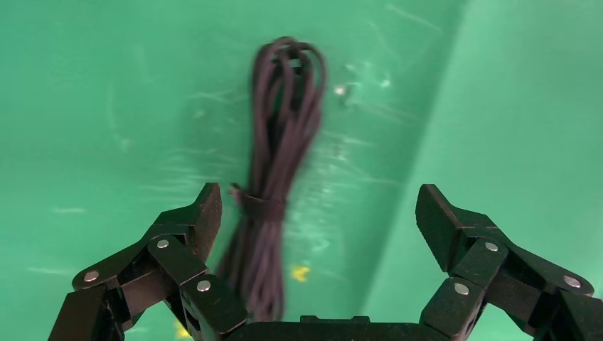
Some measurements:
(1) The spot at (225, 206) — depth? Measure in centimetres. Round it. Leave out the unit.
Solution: 19
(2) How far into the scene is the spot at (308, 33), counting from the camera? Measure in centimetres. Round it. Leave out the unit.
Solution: 17
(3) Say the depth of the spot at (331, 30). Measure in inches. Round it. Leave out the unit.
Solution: 7
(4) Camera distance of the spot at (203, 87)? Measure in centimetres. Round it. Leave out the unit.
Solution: 18
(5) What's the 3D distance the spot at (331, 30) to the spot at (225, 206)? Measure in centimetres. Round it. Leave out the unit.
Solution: 12
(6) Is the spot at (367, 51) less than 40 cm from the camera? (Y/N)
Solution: Y
